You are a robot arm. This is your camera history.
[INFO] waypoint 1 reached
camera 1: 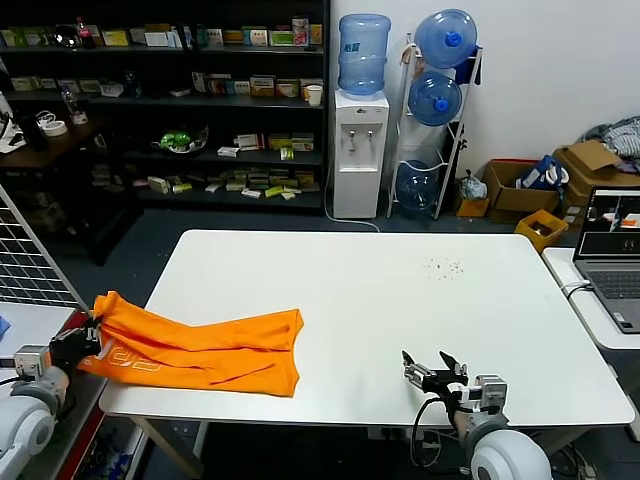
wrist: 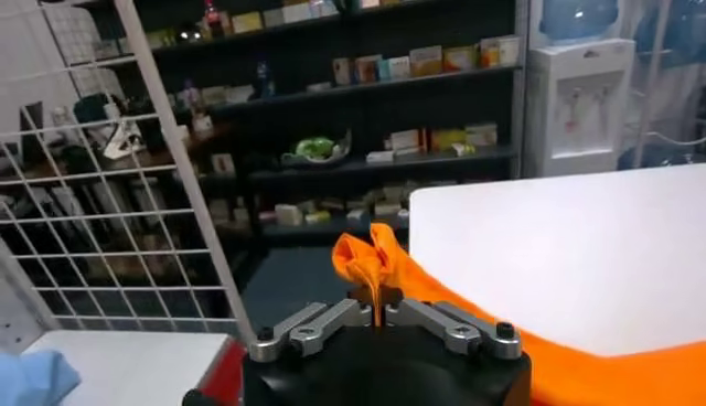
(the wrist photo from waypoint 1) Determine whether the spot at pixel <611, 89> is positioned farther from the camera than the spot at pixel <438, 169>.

no

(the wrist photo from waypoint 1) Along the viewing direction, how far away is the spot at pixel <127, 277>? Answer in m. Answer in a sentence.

The image puts the spot at pixel <127, 277> at a depth of 1.80 m.

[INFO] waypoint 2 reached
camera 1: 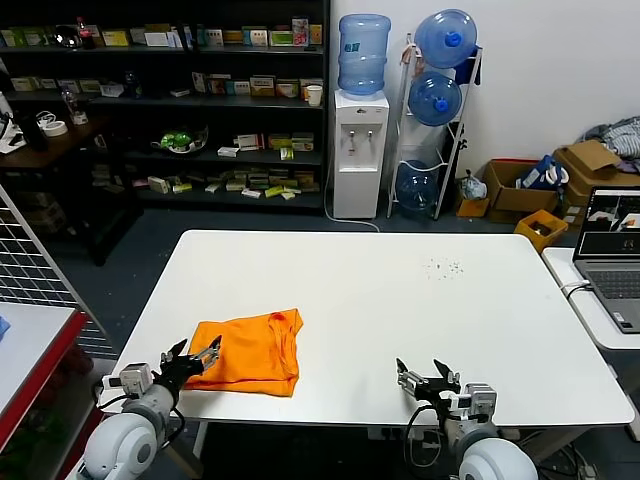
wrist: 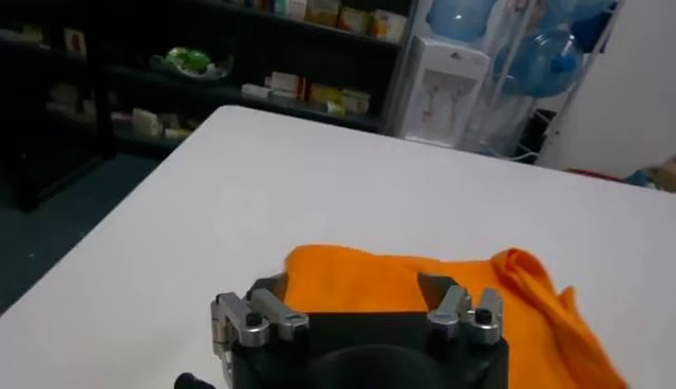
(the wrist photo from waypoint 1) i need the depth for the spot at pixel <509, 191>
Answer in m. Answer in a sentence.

In camera coordinates, the spot at pixel <509, 191> has a depth of 0.60 m.

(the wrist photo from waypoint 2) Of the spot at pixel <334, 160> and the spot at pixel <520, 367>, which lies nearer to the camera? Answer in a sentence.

Depth-wise, of the spot at pixel <334, 160> and the spot at pixel <520, 367>, the nearer is the spot at pixel <520, 367>.

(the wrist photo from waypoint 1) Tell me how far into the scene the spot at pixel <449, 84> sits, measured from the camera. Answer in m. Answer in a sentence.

Judging by eye, the spot at pixel <449, 84> is 1.82 m from the camera.

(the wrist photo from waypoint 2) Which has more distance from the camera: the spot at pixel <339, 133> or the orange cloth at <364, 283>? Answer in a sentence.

Of the two, the orange cloth at <364, 283> and the spot at pixel <339, 133>, the farther is the spot at pixel <339, 133>.

